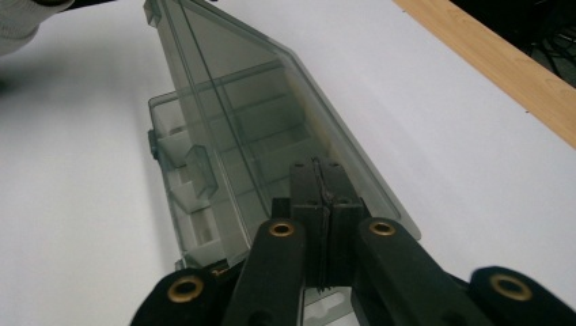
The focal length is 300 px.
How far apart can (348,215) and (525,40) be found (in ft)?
5.419

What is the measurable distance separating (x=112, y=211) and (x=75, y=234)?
0.101 feet

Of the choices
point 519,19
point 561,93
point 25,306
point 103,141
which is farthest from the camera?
point 519,19

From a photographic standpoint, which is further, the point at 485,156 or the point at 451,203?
the point at 485,156

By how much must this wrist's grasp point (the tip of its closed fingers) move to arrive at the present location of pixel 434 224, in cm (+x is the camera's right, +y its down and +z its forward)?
(10.6, 4.2, 11.8)

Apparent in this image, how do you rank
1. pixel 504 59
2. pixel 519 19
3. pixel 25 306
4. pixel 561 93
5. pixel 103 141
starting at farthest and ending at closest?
1. pixel 519 19
2. pixel 504 59
3. pixel 561 93
4. pixel 103 141
5. pixel 25 306

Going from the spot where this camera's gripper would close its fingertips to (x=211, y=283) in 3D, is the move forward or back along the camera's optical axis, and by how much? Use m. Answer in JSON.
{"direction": "back", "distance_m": 0.054}

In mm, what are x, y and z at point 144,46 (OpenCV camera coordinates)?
(-176, -143, 363)

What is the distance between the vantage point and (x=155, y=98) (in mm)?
258

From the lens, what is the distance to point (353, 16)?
385 millimetres

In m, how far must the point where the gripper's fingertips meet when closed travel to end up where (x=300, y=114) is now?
0.160

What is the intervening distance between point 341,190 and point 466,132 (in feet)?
0.814

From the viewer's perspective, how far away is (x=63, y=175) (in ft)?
0.863

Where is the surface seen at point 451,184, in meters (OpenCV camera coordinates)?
(0.139, 0.018, 0.249)

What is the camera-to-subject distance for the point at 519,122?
0.281 metres

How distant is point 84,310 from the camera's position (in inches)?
8.00

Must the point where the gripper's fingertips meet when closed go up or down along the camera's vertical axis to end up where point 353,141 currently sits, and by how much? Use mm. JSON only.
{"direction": "up", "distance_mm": 26}

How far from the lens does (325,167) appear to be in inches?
4.20

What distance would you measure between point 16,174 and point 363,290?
32.7 cm

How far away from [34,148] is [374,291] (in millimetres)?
340

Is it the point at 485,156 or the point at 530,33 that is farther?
the point at 530,33

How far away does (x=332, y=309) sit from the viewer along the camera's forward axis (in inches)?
6.65

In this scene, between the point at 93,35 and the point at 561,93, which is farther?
the point at 93,35

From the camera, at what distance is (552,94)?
0.323m

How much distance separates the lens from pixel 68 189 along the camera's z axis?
0.256 meters

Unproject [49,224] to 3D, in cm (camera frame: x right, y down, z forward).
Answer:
(-19.3, 5.0, 23.8)

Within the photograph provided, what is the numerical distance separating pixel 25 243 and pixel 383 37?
0.412 metres
